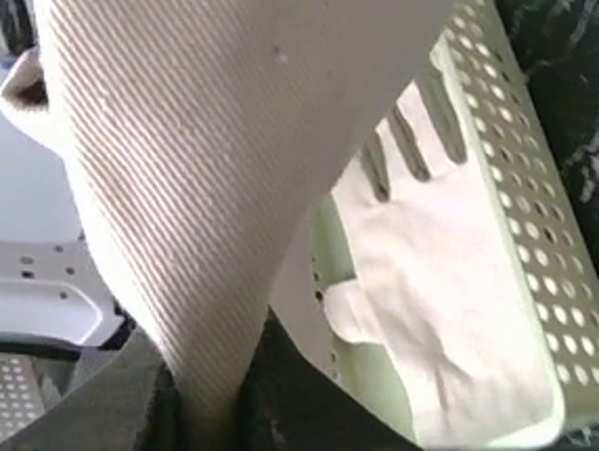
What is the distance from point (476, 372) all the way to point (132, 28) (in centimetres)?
42.3

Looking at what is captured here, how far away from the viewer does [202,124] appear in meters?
0.092

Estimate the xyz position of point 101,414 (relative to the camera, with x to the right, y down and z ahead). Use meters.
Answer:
(-0.021, 0.020, 0.085)

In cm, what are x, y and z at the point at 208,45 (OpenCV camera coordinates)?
(-1.0, -2.0, 9.0)

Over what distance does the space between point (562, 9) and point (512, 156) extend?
107mm

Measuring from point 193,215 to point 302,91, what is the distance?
2.1 cm

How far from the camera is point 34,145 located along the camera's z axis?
846 mm

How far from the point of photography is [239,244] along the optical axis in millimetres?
99

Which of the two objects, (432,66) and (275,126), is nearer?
(275,126)

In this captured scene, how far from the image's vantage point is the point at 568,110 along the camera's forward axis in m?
0.479

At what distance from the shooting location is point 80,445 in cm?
7.6

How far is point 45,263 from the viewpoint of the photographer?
53.7cm

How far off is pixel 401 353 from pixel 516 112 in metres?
0.157

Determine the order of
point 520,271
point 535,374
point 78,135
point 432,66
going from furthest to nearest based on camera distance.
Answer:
1. point 432,66
2. point 535,374
3. point 520,271
4. point 78,135

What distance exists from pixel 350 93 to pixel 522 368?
1.226 feet

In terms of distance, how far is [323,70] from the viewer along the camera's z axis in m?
0.104

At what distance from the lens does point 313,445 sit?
7.8 centimetres

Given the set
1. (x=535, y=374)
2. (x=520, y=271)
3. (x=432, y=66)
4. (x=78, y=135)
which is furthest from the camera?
(x=432, y=66)

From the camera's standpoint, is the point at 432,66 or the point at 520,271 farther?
the point at 432,66

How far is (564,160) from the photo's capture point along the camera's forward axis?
47.8cm

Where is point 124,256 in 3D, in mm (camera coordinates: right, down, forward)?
(-21, 4, 95)

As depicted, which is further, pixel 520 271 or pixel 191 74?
pixel 520 271

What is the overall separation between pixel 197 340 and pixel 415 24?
0.062 metres
